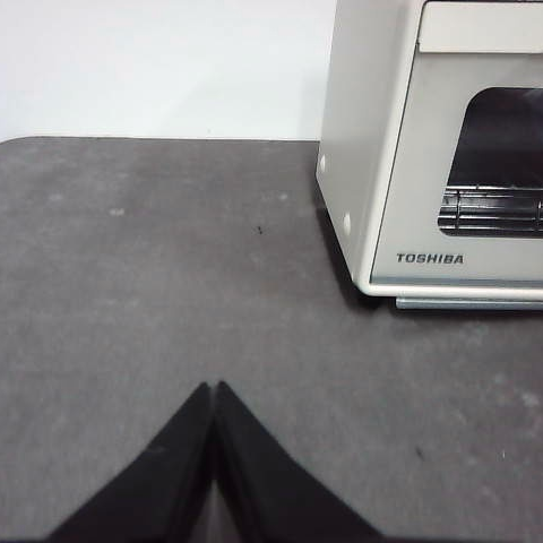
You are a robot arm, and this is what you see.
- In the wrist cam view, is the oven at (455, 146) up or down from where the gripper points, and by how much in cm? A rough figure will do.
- Estimate: 4cm up.
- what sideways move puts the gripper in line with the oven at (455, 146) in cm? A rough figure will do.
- From here, 13cm right.
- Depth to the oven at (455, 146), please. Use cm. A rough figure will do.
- The camera is 29cm from the oven at (455, 146).
